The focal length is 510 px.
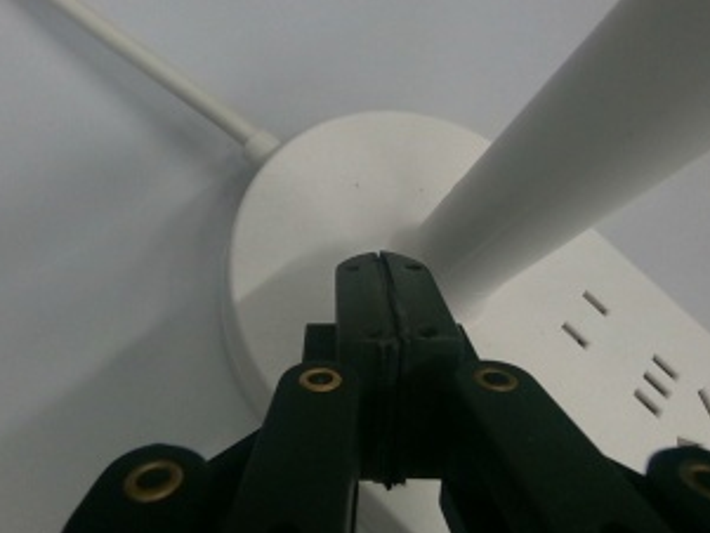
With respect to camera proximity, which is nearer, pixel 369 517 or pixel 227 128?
pixel 369 517

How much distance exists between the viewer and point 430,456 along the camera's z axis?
7.9cm

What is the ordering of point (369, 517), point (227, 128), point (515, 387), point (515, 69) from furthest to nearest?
1. point (515, 69)
2. point (227, 128)
3. point (369, 517)
4. point (515, 387)

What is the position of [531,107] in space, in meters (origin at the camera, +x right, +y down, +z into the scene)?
(0.027, -0.024, 0.079)

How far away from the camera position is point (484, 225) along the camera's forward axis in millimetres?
86

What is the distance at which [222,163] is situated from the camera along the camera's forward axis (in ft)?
0.515

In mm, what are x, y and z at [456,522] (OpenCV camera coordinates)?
(14, 36, 72)

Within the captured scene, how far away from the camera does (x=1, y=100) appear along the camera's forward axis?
5.64 inches

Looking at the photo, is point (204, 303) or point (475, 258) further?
point (204, 303)

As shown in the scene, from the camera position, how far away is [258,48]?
18.0 cm

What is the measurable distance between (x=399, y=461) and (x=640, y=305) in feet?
0.323

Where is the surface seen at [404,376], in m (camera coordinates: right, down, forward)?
(0.007, 0.016, 0.075)

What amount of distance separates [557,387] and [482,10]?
17.5 centimetres

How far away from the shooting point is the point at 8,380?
0.381ft

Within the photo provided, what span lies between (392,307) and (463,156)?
79 mm

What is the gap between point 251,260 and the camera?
115mm

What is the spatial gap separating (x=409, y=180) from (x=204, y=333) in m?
0.068

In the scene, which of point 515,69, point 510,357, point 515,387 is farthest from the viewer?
point 515,69

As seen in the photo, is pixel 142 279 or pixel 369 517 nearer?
pixel 369 517

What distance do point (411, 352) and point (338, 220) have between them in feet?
0.189

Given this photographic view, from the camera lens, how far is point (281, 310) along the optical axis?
112 mm

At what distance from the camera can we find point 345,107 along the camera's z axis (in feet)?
0.595

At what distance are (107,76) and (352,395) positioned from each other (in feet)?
0.463
